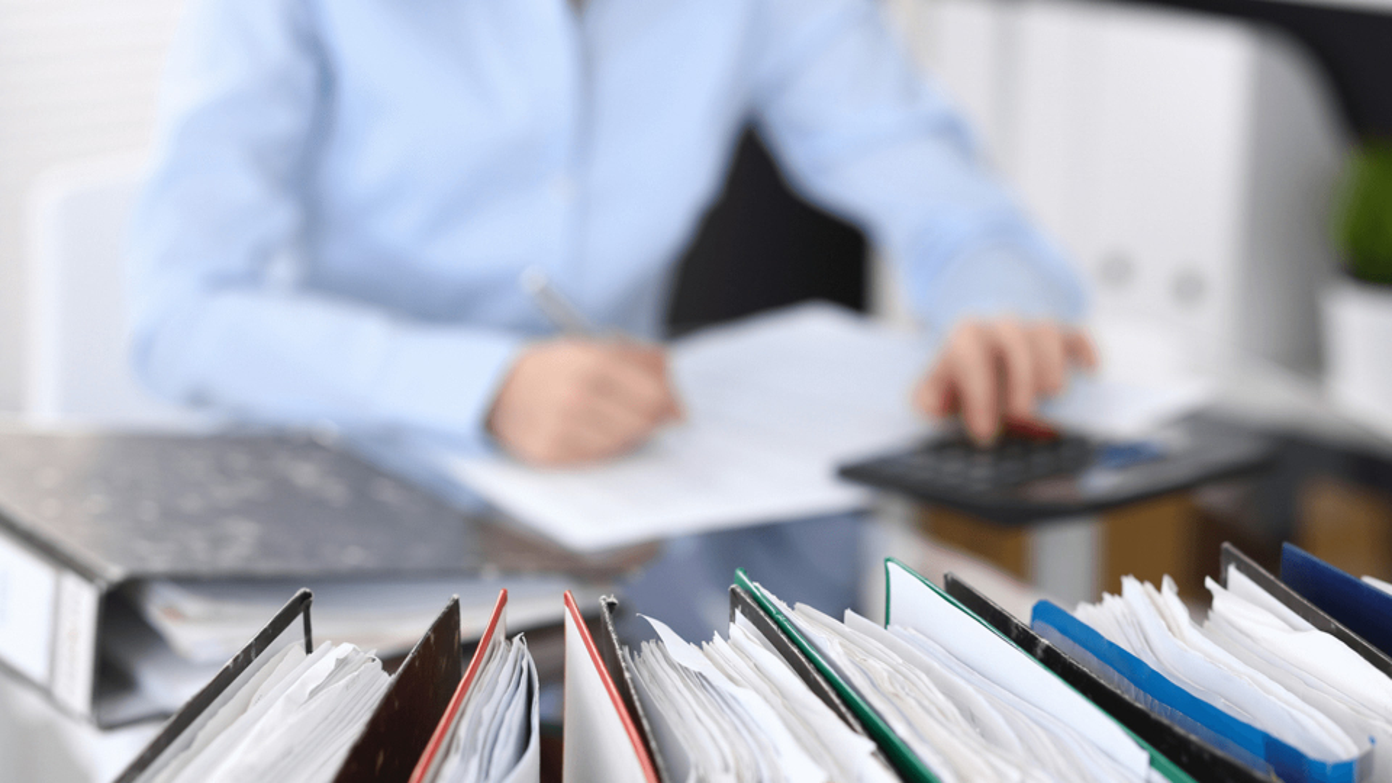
Query: Check the length of the black calculator at column 1062, row 469.
Result: 195 mm.
Query: Tell me the distance from the viewpoint to the black calculator at column 1062, row 469.
Result: 763 mm.
